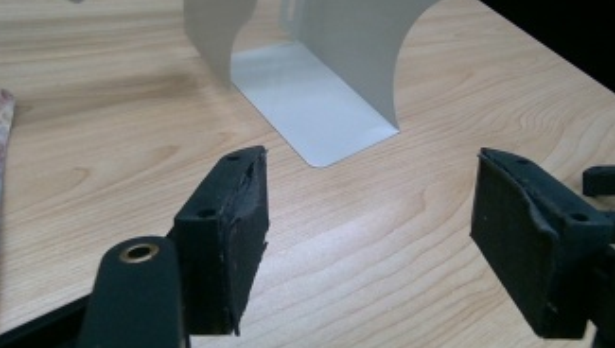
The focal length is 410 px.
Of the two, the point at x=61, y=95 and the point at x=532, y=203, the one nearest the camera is the point at x=532, y=203.
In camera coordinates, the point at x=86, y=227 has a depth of 215 millimetres.
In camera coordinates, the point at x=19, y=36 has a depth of 301 millimetres.
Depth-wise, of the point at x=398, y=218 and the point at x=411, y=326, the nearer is the point at x=411, y=326.
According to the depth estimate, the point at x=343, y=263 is 230 millimetres from the camera.
